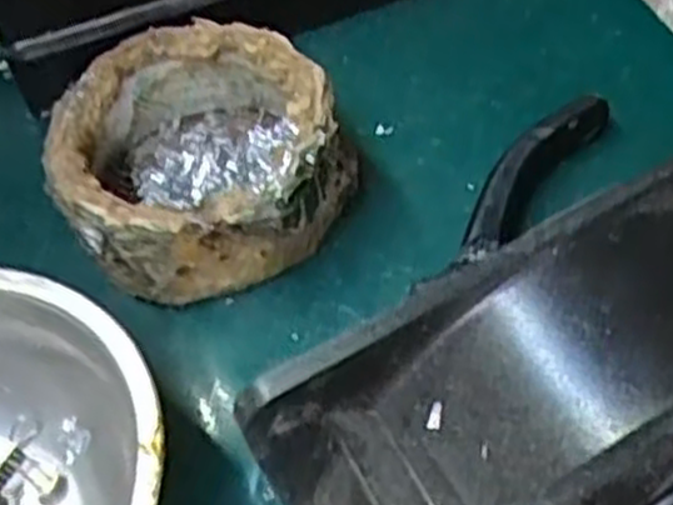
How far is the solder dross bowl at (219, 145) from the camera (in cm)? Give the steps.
Endpoints: (43, 163), (359, 163)
Real span ~ 9.8 cm
Span in pixels = 359 - 43 = 316 px
Focal length ~ 950 px
Distance from the camera = focal length * real span / span in pixels = 950 * 9.8 / 316 = 29.5 cm
